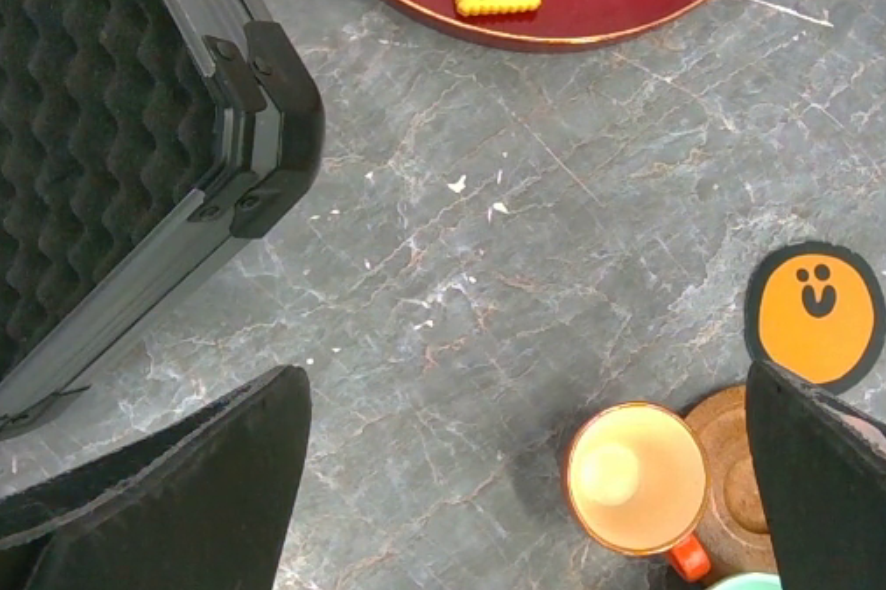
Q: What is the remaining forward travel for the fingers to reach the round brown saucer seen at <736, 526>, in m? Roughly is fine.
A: 0.07 m
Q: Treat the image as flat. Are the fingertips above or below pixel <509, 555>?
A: Above
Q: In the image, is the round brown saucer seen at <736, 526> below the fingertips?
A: Yes
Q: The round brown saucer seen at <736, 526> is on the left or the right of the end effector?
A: Right
